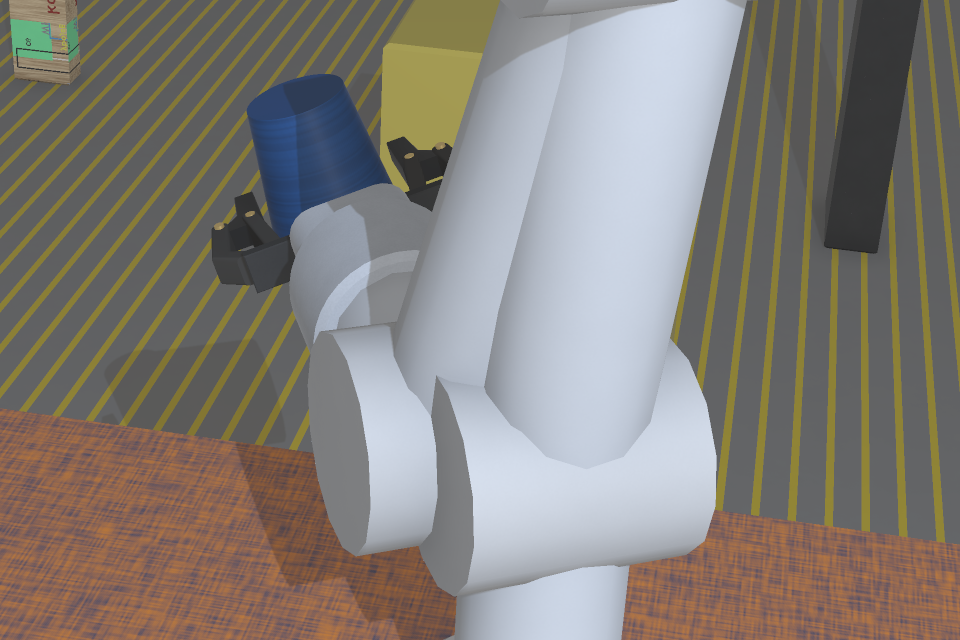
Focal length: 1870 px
Given the surface at (637, 523) and the surface at (532, 110), return the one closer to the camera.

The closer one is the surface at (532, 110).

Is the surface at (702, 378) nearer to the camera than the surface at (698, 508), or the other way round?

Going with the surface at (698, 508).

Can you measure the surface at (527, 266) to the surface at (698, 508)?

11.3 centimeters

For this photo, is the surface at (527, 266) or the surface at (249, 167) closer to the camera?

Pretty sure it's the surface at (527, 266).

How far off is the surface at (532, 110) from the surface at (702, 378)?

Approximately 174.3 centimeters.

Let me know the depth of the surface at (184, 230).

252.0 centimeters, roughly.

